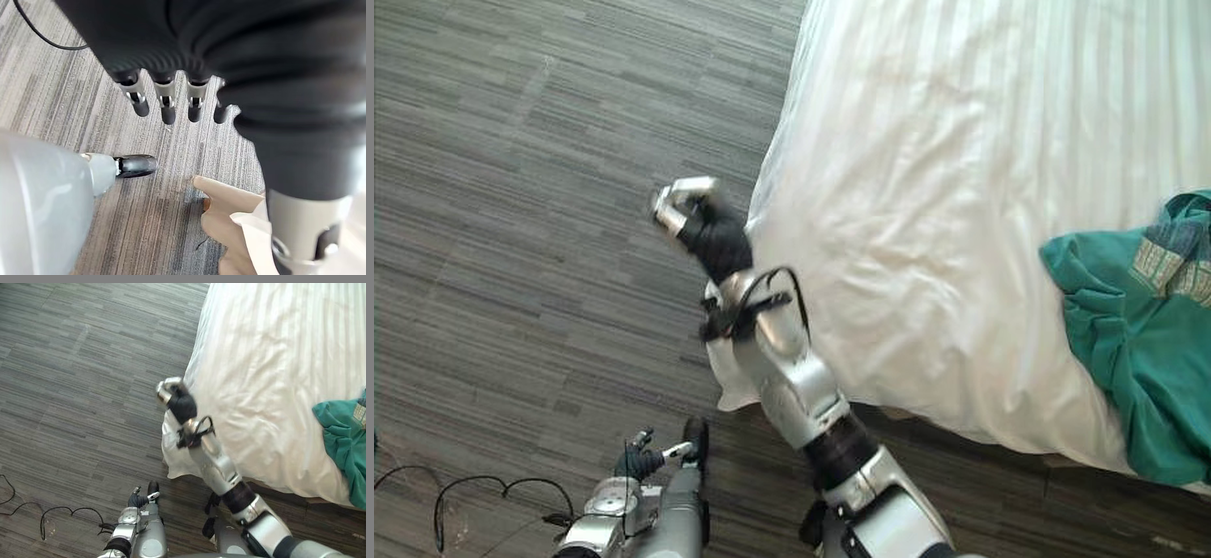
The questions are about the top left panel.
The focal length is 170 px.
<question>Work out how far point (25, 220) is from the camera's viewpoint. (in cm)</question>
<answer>Roughly 9.6 cm.</answer>
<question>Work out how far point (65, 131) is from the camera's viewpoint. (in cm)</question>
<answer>Roughly 48.4 cm.</answer>
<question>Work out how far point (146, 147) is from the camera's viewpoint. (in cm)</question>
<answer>Roughly 54.0 cm.</answer>
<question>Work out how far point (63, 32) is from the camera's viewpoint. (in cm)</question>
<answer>Roughly 53.1 cm.</answer>
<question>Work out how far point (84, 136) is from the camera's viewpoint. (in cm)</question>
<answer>Roughly 49.5 cm.</answer>
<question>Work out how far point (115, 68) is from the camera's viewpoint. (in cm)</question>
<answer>Roughly 8.7 cm.</answer>
